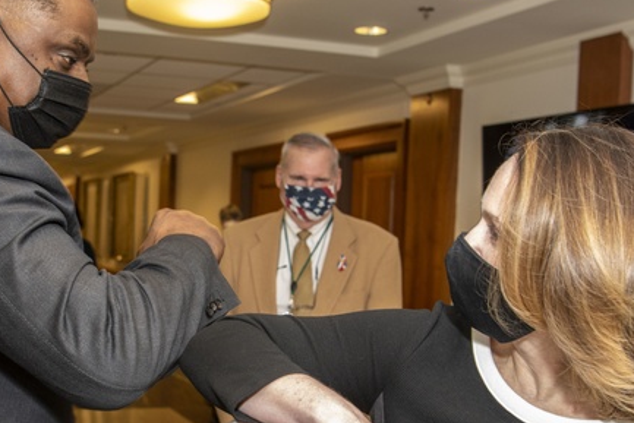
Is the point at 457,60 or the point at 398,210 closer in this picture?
the point at 457,60

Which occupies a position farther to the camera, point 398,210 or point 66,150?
point 66,150

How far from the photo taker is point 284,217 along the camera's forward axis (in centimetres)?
311

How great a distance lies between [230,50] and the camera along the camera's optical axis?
20.4 feet

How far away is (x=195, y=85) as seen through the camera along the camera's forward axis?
8.04 meters

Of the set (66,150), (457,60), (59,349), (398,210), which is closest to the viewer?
(59,349)

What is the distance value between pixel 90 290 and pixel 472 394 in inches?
21.0

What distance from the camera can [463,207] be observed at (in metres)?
6.64

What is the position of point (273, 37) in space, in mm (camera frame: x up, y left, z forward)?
(1062, 282, 6021)

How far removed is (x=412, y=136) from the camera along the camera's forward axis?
705cm

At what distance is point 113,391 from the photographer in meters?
1.05

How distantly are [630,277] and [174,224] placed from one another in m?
0.57

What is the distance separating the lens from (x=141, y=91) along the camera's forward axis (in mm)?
8378

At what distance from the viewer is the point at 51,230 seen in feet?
3.46

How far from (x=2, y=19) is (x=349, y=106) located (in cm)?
715

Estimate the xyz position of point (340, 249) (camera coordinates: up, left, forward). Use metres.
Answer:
(-0.12, -0.07, 3.06)

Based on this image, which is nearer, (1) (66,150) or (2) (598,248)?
(2) (598,248)

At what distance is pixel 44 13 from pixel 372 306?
1.86 metres

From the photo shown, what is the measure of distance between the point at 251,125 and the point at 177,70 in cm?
286

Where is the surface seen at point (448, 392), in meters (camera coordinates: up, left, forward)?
(-0.24, -0.18, 1.28)

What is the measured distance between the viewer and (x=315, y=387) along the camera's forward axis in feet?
3.88

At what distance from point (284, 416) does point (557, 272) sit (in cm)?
37

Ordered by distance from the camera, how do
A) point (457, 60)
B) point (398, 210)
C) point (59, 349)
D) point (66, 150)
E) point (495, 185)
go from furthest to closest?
1. point (66, 150)
2. point (398, 210)
3. point (457, 60)
4. point (495, 185)
5. point (59, 349)
